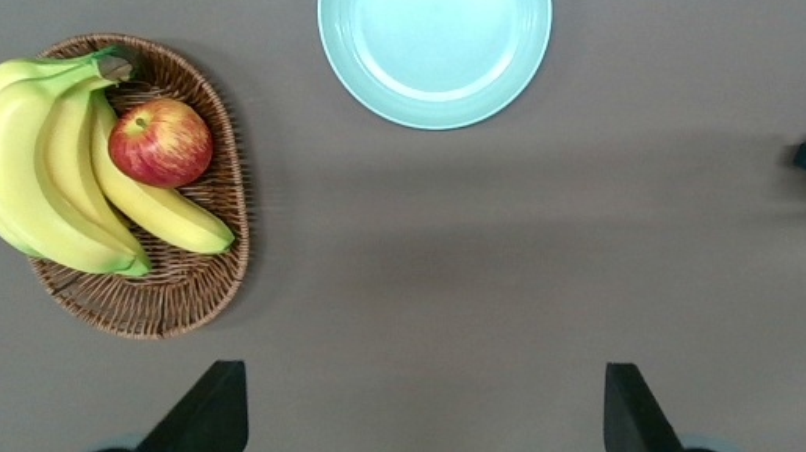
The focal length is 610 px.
Query: Would the red apple get closer to the centre if the camera's view shifted right?
(a) no (b) yes
Result: a
Query: Turned upside down, would this picture show the red apple on the gripper's right?
(a) no (b) yes
Result: b
